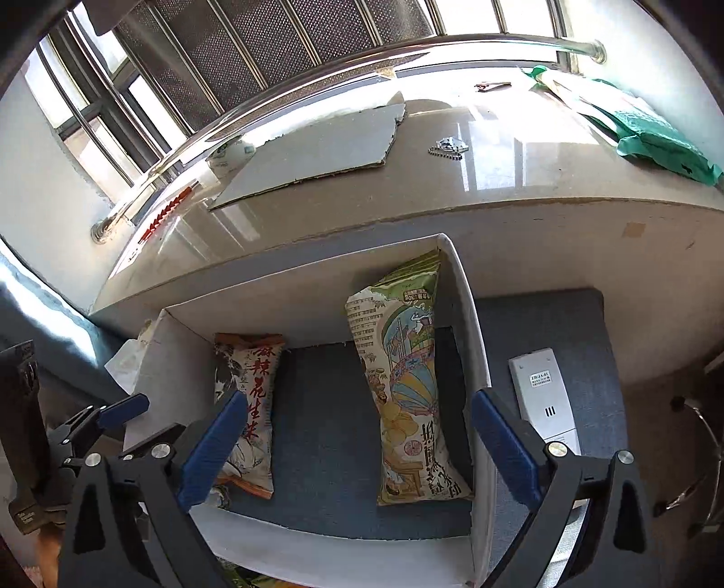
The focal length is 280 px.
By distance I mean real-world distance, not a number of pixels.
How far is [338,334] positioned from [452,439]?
0.15 meters

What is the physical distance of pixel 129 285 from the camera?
359 mm

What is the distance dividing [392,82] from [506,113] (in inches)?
12.69

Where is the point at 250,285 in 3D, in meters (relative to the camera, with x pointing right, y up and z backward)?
(-0.088, 0.023, -0.218)

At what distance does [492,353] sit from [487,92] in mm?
398

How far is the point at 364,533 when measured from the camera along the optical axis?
18.3 centimetres

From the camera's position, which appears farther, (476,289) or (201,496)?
(476,289)

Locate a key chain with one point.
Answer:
(448, 147)

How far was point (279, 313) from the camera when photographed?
0.25 m

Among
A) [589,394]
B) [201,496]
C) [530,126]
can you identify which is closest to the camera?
[201,496]

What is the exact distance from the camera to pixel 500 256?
21.1 centimetres

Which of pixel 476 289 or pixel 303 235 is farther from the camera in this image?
pixel 476 289

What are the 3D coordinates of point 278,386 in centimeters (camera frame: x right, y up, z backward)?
(-8.5, -8.0, -28.9)

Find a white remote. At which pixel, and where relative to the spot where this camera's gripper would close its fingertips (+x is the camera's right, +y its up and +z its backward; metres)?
(543,398), offset (0.150, -0.033, -0.052)

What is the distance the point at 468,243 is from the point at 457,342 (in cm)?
8.7

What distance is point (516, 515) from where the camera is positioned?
0.15 meters

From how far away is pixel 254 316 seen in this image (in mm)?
255

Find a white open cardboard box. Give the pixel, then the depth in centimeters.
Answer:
[471,326], 13.9 centimeters

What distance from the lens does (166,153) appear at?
544mm

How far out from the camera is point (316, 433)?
0.813ft

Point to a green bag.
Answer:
(652, 136)
